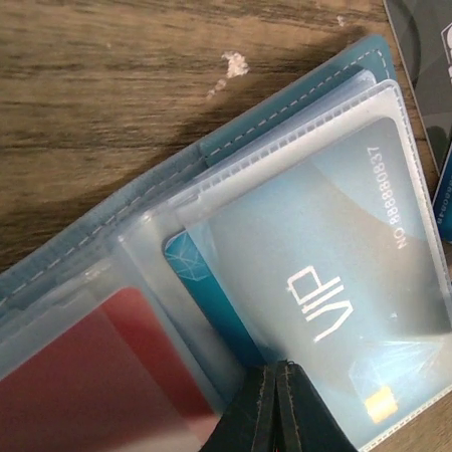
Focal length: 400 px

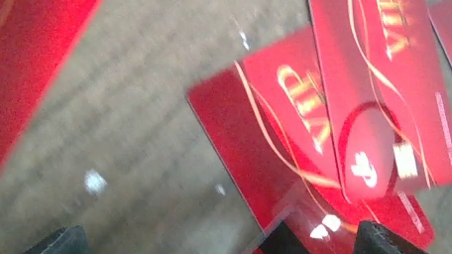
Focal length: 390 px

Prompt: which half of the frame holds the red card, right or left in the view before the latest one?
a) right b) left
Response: b) left

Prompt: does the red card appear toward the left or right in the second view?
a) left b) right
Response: b) right

